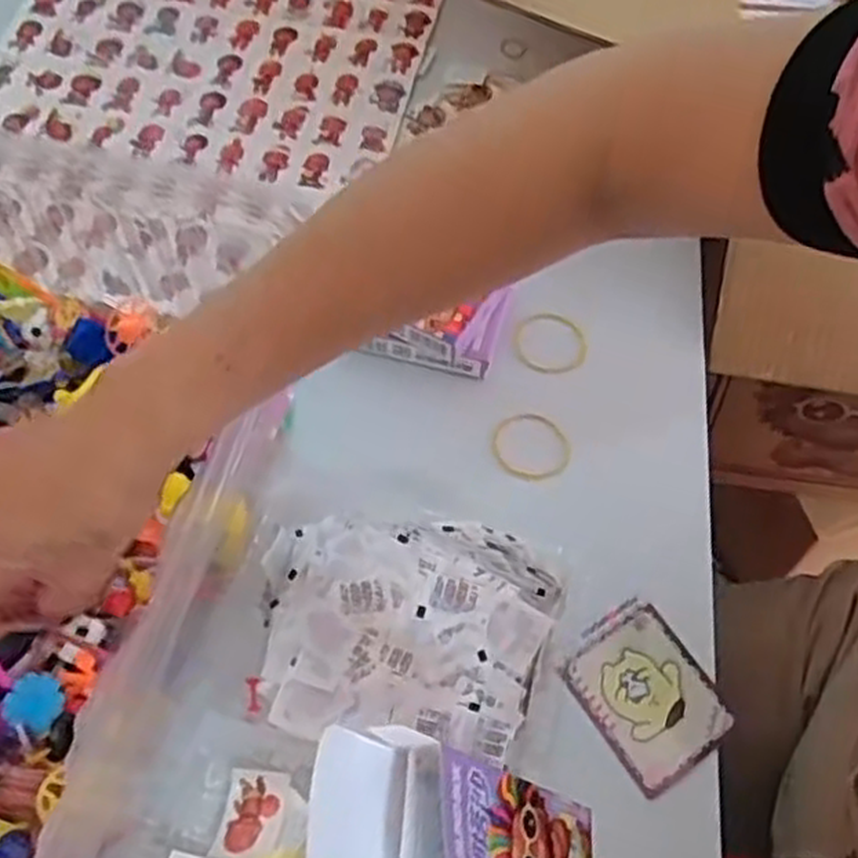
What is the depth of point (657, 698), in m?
0.452
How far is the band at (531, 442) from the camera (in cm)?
52.1
